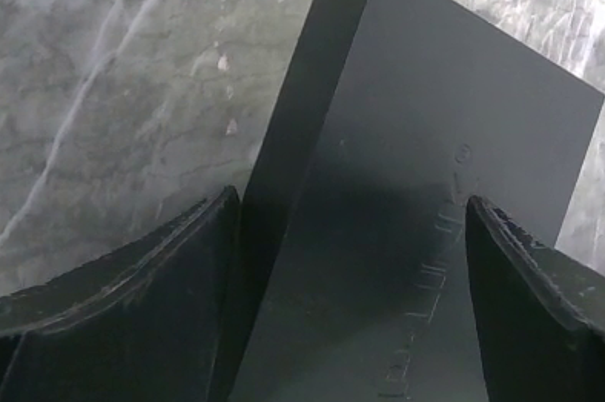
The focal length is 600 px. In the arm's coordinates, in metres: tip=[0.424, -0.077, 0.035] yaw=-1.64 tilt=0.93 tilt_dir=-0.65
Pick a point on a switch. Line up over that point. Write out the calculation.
Switch: at (426, 134)
Spot straight below the gripper: (351, 208)
Gap right in the image ≈ 0.018 m
Gap up in the image ≈ 0.018 m
Image right, in the arm's axes = (cos(yaw), sin(yaw)) = (cos(-1.64), sin(-1.64)) = (-0.069, -0.998)
Image up, in the arm's axes = (-sin(yaw), cos(yaw)) = (0.998, -0.069)
Move = gap right * image right + gap up * image up = 0.018 * (-0.069, -0.998) + 0.018 * (0.998, -0.069) = (0.017, -0.019) m
Target = tip + move = (0.424, -0.077) + (0.017, -0.019) = (0.441, -0.096) m
Length of the move = sqrt(0.017^2 + (-0.019)^2) = 0.025 m
Lined up before moving (within 0.02 m)? 0.025 >= 0.02, so no
